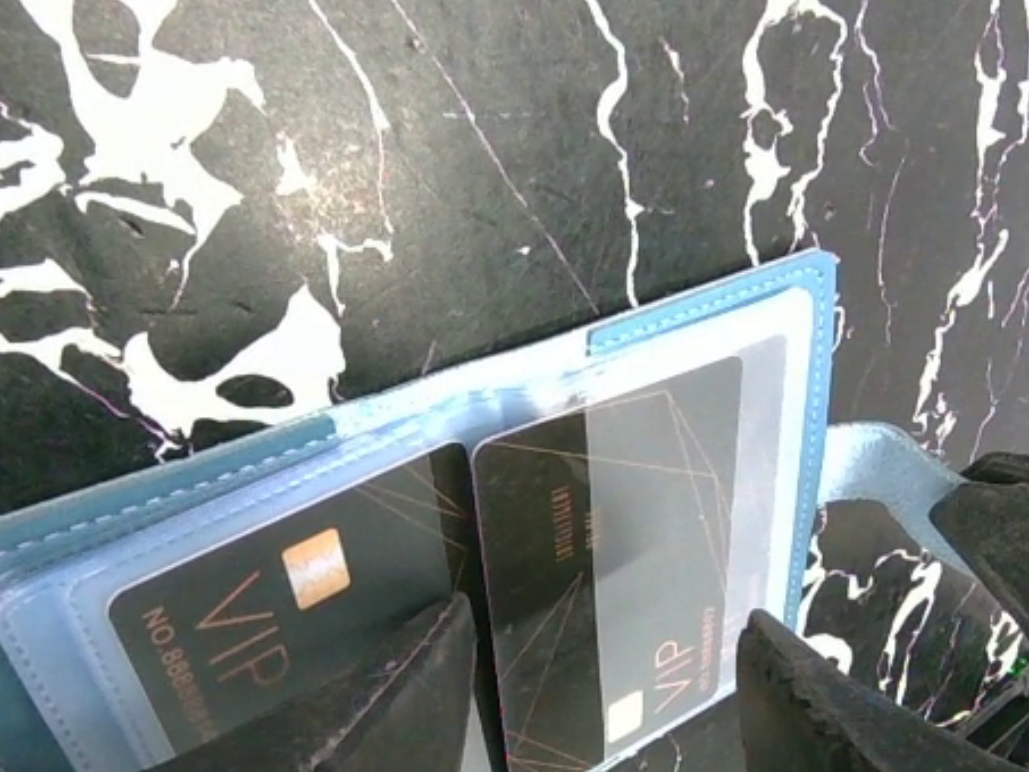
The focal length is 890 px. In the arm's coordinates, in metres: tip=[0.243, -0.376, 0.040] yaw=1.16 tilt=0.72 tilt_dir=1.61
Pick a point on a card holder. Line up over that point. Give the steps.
Card holder: at (19, 655)
Spot straight below the gripper: (560, 591)
Gap right in the picture ≈ -0.076 m
Gap up in the picture ≈ 0.025 m (as if seen from straight overhead; perspective puts the point's pixel below the landing spot)
Picture right, in the arm's axes = (cos(yaw), sin(yaw)) = (cos(1.16), sin(1.16)) = (0.399, 0.917)
Picture up, in the arm's axes = (-sin(yaw), cos(yaw)) = (-0.917, 0.399)
Move = gap right × picture right + gap up × picture up = -0.076 × (0.399, 0.917) + 0.025 × (-0.917, 0.399) = (-0.053, -0.060) m
Target = tip + move = (0.243, -0.376) + (-0.053, -0.060) = (0.190, -0.436) m
Length of the move = √((-0.053)² + (-0.060)²) = 0.080 m
Lined up before the move (within 0.02 m)? 0.080 ≥ 0.02, so no
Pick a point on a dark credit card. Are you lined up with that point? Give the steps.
Dark credit card: at (605, 500)
Spot straight below the gripper: (560, 591)
Gap right in the picture ≈ 0.010 m
Gap up in the picture ≈ 0.014 m
Picture right, in the arm's axes = (cos(yaw), sin(yaw)) = (cos(1.16), sin(1.16)) = (0.399, 0.917)
Picture up, in the arm's axes = (-sin(yaw), cos(yaw)) = (-0.917, 0.399)
Move = gap right × picture right + gap up × picture up = 0.010 × (0.399, 0.917) + 0.014 × (-0.917, 0.399) = (-0.009, 0.015) m
Target = tip + move = (0.243, -0.376) + (-0.009, 0.015) = (0.234, -0.361) m
Length of the move = √((-0.009)² + 0.015²) = 0.017 m
Lined up (within 0.02 m)? 0.017 < 0.02, so yes
